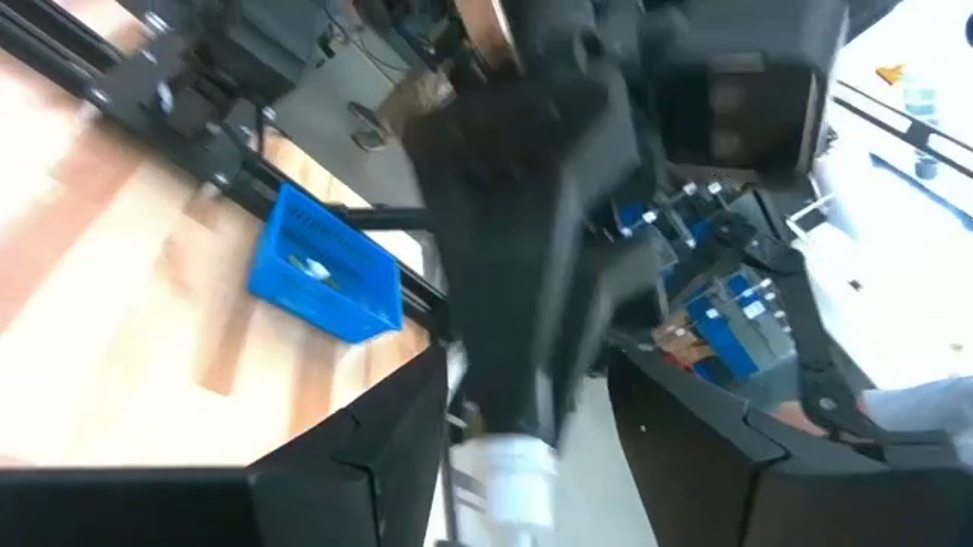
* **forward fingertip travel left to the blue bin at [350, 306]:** 33 cm
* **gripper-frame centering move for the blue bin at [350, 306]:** left: 14 cm and down: 13 cm
